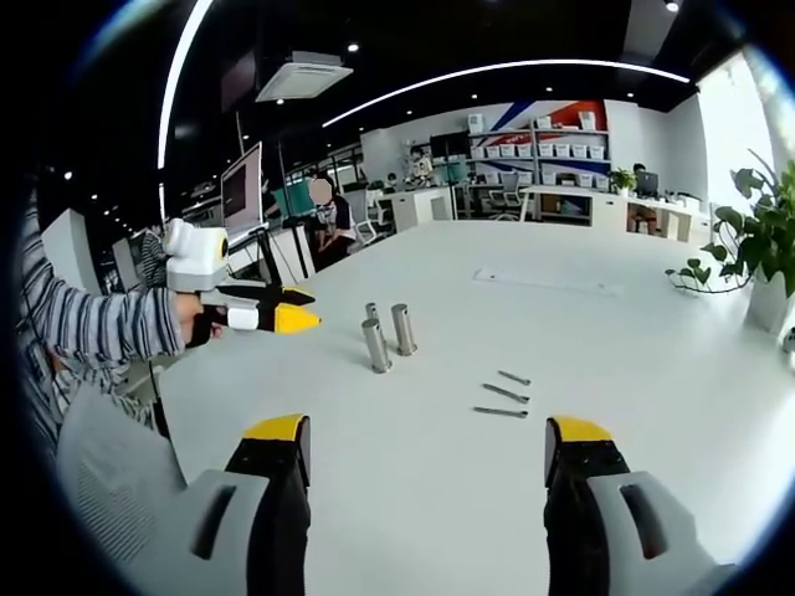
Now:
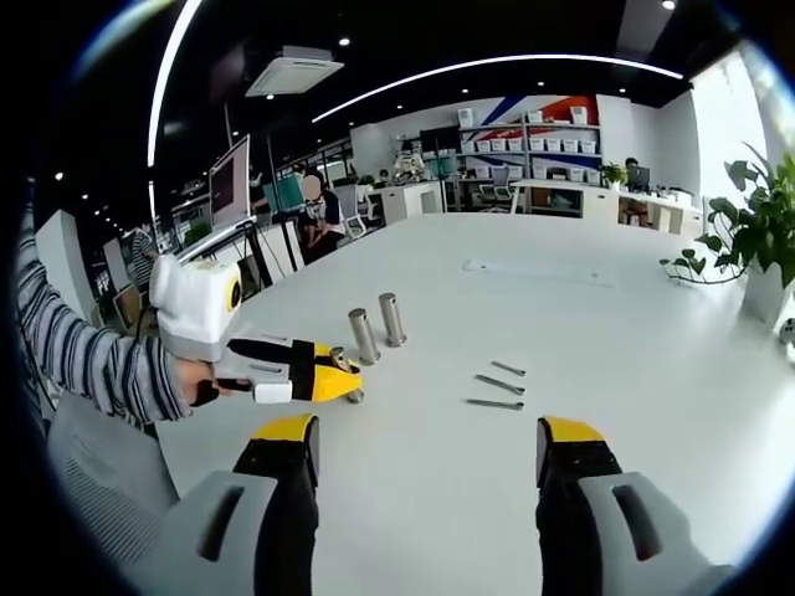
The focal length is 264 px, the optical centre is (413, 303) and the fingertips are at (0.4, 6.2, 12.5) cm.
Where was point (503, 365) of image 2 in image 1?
[509, 375]
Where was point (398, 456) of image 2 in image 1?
[405, 460]
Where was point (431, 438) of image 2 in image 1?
[439, 444]
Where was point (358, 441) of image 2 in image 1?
[367, 445]
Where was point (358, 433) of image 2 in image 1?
[364, 438]
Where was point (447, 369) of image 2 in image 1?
[455, 377]
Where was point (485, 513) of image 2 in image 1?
[489, 515]
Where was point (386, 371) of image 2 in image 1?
[397, 379]
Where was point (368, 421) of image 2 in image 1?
[376, 427]
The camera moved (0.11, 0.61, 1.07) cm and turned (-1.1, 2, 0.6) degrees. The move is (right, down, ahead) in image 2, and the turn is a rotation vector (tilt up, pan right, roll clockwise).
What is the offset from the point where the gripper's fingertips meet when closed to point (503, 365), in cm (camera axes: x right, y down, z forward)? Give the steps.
In image 1: (509, 375)
Lens distortion: small
With the camera's turn undone = (509, 375) rotated by (1.1, -2, -0.6) degrees = (499, 368)
Disparity in x = 499 − 503 = -4 px, too small to triangulate
Depth by eye ≈ 26.2 cm
Right of the camera ≈ 9.5 cm
Down from the camera ≈ 6.5 cm
From the fingertips = (right, down, depth) − fingertips = (9.5, 6.5, 26.2) − (0.4, 6.2, 12.5) = (9.1, 0.3, 13.7) cm
Between the fingers? no
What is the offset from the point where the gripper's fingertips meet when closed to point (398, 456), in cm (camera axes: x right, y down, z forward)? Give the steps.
In image 1: (405, 460)
Lens distortion: too large to triangulate
Depth by eye ≈ 18.8 cm
Right of the camera ≈ -1.3 cm
Down from the camera ≈ 12.4 cm
From the fingertips = (right, down, depth) − fingertips = (-1.3, 12.4, 18.8) − (0.4, 6.2, 12.5) = (-1.7, 6.2, 6.3) cm
Between the fingers? no
